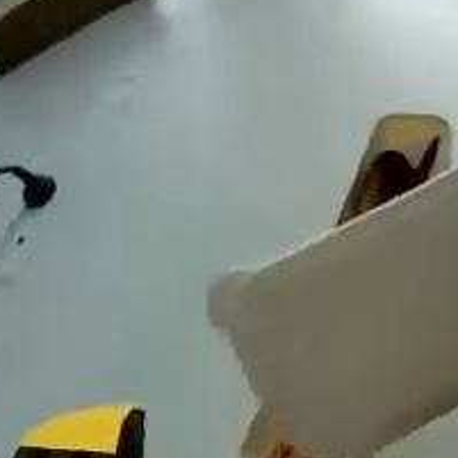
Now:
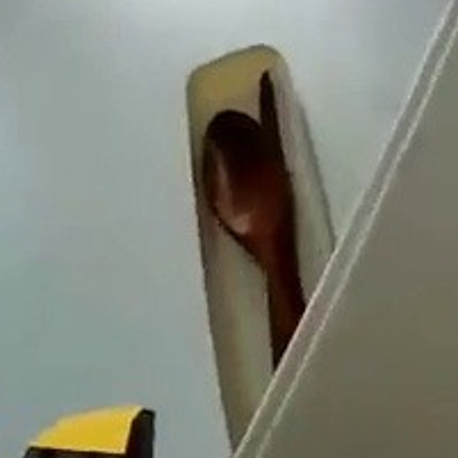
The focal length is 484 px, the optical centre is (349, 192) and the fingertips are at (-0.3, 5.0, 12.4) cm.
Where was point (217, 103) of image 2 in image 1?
[392, 143]
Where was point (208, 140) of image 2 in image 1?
[373, 166]
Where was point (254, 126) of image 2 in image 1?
[409, 172]
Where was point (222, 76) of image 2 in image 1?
[405, 126]
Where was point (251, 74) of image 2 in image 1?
[428, 133]
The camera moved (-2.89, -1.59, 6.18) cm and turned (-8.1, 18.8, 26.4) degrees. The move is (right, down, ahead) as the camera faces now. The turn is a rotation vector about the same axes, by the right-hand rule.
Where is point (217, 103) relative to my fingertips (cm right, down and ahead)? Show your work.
Match in image 1: (392, 143)
Lens distortion: too large to triangulate
Depth by eye ≈ 21.8 cm
Right of the camera ≈ -6.2 cm
Down from the camera ≈ -4.2 cm
From the fingertips = (right, down, depth) - fingertips = (-6.2, -4.2, 21.8) - (-0.3, 5.0, 12.4) = (-5.9, -9.2, 9.4) cm
Between the fingers? no
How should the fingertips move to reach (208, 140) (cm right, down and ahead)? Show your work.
Match in image 1: (373, 166)
Lens distortion: too large to triangulate
Depth by eye ≈ 21.0 cm
Right of the camera ≈ -6.4 cm
Down from the camera ≈ -2.4 cm
From the fingertips = (right, down, depth) - fingertips = (-6.4, -2.4, 21.0) - (-0.3, 5.0, 12.4) = (-6.1, -7.4, 8.6) cm
Between the fingers? no
